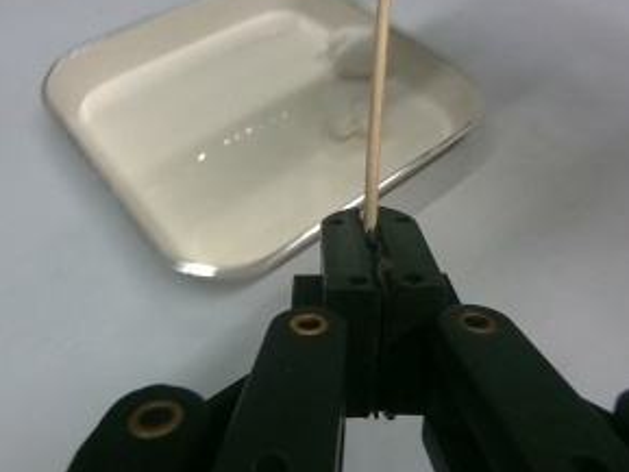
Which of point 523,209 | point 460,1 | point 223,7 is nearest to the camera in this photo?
point 523,209

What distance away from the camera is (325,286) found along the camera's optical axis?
8.0cm

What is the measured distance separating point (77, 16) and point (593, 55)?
285 millimetres

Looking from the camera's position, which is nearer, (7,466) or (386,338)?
(386,338)

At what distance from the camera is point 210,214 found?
7.37 inches

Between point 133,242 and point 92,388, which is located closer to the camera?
point 92,388

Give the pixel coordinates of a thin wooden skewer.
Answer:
(377,92)

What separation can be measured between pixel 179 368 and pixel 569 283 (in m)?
0.139

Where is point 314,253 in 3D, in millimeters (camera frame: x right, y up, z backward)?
(0, -6, -176)

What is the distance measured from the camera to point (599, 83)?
0.758 ft

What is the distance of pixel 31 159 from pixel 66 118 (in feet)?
0.092

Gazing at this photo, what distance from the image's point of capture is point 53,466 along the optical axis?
138mm

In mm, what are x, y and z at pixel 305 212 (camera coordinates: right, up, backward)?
(-3, 9, -187)

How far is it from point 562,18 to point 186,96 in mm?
212

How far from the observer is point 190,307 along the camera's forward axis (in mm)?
166

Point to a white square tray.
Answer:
[218, 264]

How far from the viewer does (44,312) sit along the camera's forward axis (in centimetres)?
16.6

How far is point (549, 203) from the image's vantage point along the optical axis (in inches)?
7.47

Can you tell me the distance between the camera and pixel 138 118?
0.715 ft
